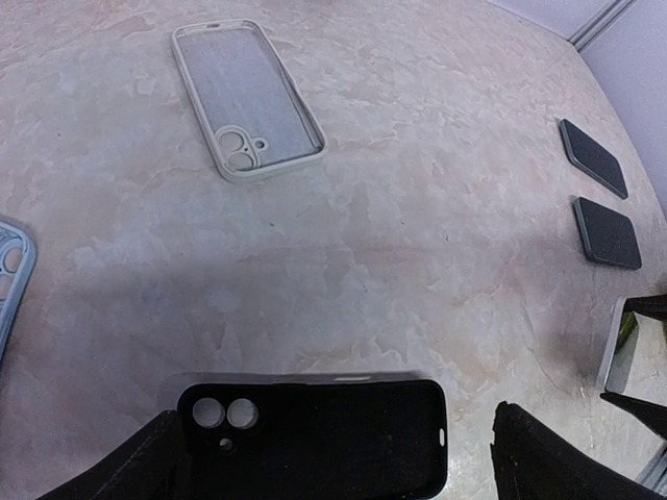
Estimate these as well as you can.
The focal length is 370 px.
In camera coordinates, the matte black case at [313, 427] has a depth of 7.1 inches.
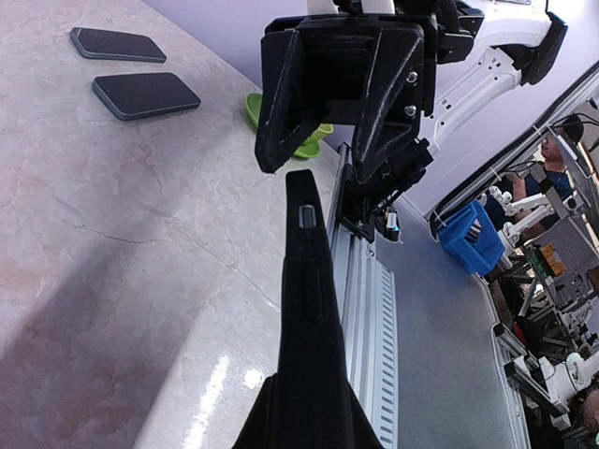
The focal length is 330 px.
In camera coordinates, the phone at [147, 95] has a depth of 13.1 inches.
